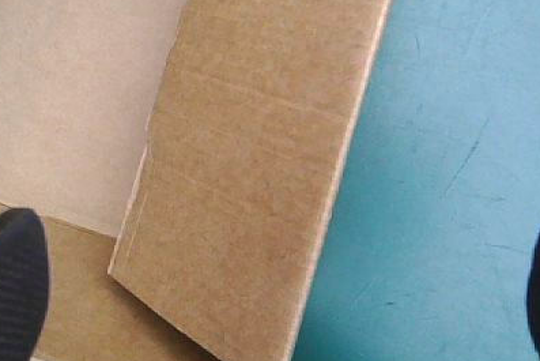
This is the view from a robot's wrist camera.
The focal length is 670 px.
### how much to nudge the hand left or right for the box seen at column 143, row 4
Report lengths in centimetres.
Left: 7.1 centimetres.

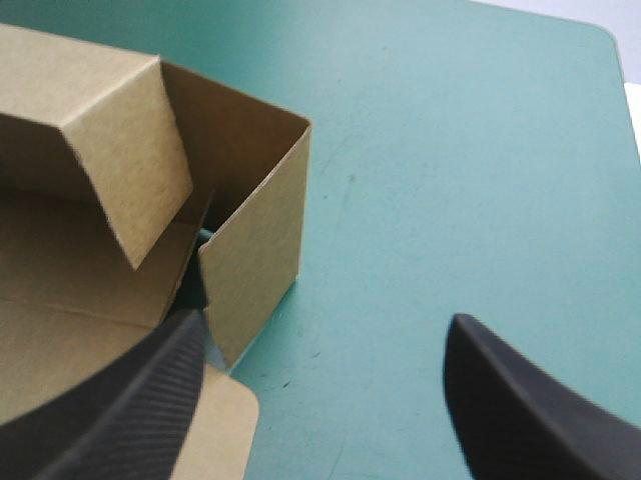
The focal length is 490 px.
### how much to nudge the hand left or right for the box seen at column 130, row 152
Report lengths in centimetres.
Left: 12.0 centimetres.

